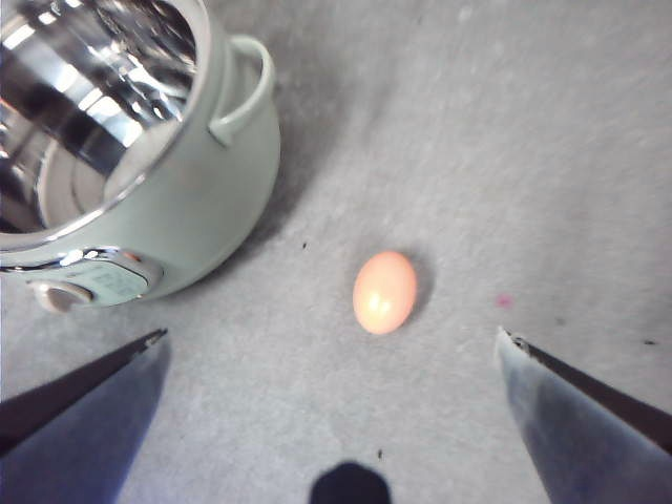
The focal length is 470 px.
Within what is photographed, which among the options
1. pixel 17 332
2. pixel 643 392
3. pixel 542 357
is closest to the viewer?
pixel 542 357

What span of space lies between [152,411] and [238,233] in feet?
0.848

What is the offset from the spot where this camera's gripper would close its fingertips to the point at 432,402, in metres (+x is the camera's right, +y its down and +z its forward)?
(0.059, 0.077, 0.185)

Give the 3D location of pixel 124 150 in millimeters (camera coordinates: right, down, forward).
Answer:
(-202, -92, 437)

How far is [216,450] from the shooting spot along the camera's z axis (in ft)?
1.131

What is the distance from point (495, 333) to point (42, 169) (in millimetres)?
383

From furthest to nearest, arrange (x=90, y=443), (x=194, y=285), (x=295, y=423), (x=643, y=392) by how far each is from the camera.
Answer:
(x=194, y=285)
(x=295, y=423)
(x=643, y=392)
(x=90, y=443)

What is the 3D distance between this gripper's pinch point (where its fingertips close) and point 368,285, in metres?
0.189

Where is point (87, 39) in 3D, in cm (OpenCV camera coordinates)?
(-19.9, -16.4, 36.7)

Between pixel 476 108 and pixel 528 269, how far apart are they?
14.2cm

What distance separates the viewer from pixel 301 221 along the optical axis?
0.394m

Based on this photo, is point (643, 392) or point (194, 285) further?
point (194, 285)

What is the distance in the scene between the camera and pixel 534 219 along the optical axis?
1.124 ft

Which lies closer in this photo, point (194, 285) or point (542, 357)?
point (542, 357)

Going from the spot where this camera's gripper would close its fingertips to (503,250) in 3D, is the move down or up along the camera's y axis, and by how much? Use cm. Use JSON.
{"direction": "up", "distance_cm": 2.6}

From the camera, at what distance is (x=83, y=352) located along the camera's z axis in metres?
0.403

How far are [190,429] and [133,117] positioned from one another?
10.78 inches

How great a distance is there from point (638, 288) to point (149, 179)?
31.6 cm

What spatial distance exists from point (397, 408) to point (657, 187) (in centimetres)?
23.6

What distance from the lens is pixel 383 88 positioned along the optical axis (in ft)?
1.372

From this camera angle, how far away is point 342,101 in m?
0.425

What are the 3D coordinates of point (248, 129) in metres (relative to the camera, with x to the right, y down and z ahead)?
(-0.067, -0.084, 0.331)

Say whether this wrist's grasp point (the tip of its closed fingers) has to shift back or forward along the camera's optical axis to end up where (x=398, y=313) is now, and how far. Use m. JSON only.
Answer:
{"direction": "forward", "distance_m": 0.184}

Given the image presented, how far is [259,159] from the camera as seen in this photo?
0.354 metres

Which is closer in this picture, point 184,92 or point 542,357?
point 542,357

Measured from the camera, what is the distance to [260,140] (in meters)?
0.350

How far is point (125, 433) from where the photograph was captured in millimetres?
102
